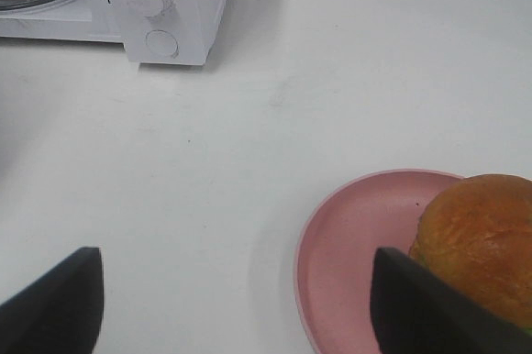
[request] How far is the burger seen at 482,236 from the end effector fingertips?
A. 78.6 centimetres
B. 21.7 centimetres
C. 33.3 centimetres
D. 51.1 centimetres
[reply] B.
[request] How far is the pink plate seen at 349,259 from the end effector fingertips?
A. 26.5 centimetres
B. 53.1 centimetres
[reply] A.
